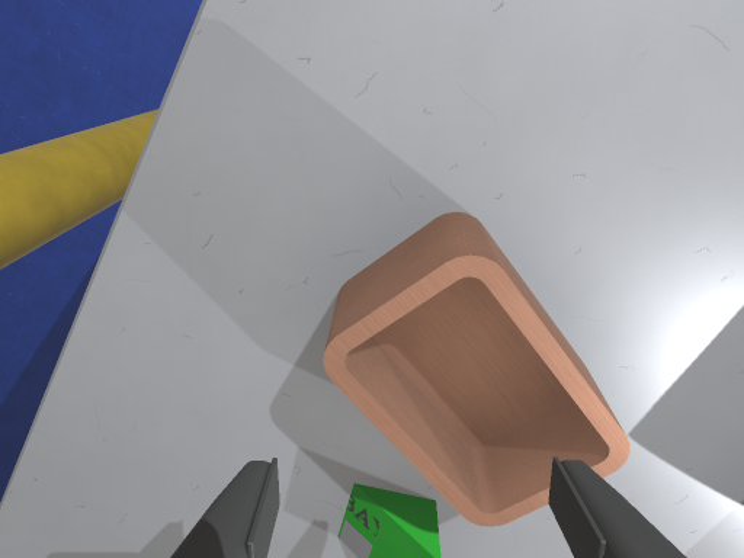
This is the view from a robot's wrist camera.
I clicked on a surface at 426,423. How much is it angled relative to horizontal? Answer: 90°
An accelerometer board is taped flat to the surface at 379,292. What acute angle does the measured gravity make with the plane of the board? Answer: 0°
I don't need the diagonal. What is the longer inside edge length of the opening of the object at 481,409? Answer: 9.6 centimetres
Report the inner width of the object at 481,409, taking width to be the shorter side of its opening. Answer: 5.7 centimetres
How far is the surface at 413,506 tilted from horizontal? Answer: 90°
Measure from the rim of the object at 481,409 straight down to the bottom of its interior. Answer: 3.8 centimetres
